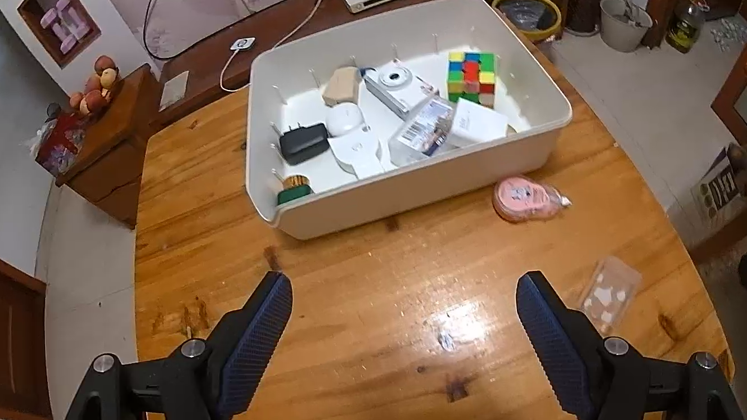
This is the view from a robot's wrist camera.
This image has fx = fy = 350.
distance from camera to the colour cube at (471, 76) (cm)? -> About 36.1 centimetres.
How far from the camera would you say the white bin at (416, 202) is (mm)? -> About 336 millimetres.
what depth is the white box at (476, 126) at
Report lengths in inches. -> About 12.8 inches.
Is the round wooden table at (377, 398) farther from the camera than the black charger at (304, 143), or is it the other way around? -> The black charger.
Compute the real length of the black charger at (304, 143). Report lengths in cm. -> About 6.2 centimetres.
